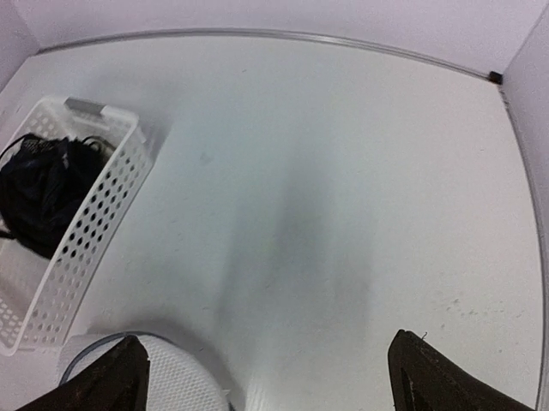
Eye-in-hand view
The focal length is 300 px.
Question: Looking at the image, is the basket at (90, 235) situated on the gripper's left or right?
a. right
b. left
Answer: b

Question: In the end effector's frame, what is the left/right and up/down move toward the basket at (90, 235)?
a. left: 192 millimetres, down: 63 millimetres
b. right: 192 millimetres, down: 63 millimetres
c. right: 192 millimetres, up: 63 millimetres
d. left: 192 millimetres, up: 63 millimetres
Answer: a

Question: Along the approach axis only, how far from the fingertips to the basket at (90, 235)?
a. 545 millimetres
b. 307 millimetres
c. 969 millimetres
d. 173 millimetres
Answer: d

